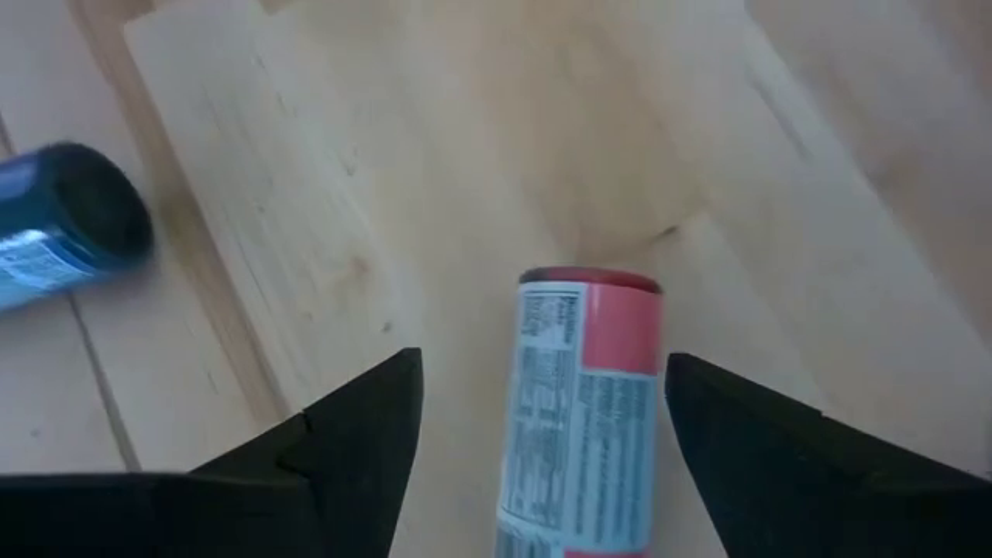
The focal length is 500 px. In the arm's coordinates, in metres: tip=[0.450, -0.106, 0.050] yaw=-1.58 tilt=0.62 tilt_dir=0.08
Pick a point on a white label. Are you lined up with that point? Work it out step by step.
White label: pixel (586, 406)
Going straight down, the gripper lands at: (546, 371)
Gap right in the picture ≈ 0.008 m
Gap up in the picture ≈ -0.008 m
Picture right, in the arm's axes = (cos(yaw), sin(yaw)) = (cos(-1.58), sin(-1.58)) = (-0.009, -1.000)
Picture up, in the arm's axes = (-sin(yaw), cos(yaw)) = (1.000, -0.009)
Move = gap right * picture right + gap up * picture up = 0.008 * (-0.009, -1.000) + (-0.008) * (1.000, -0.009) = (-0.008, -0.008) m
New position = tip + move = (0.450, -0.106) + (-0.008, -0.008) = (0.442, -0.114) m
Distance to move = sqrt((-0.008)^2 + (-0.008)^2) = 0.011 m
Lined up (within 0.02 m)? 0.011 < 0.02, so yes
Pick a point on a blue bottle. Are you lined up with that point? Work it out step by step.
Blue bottle: pixel (62, 233)
Going straight down, the gripper lands at: (546, 371)
Gap right in the picture ≈ -0.114 m
Gap up in the picture ≈ 0.032 m
Picture right, in the arm's axes = (cos(yaw), sin(yaw)) = (cos(-1.58), sin(-1.58)) = (-0.009, -1.000)
Picture up, in the arm's axes = (-sin(yaw), cos(yaw)) = (1.000, -0.009)
Move = gap right * picture right + gap up * picture up = -0.114 * (-0.009, -1.000) + 0.032 * (1.000, -0.009) = (0.033, 0.114) m
New position = tip + move = (0.450, -0.106) + (0.033, 0.114) = (0.483, 0.008) m
Distance to move = sqrt(0.033^2 + 0.114^2) = 0.119 m
Lined up (within 0.02 m)? 0.119 >= 0.02, so no
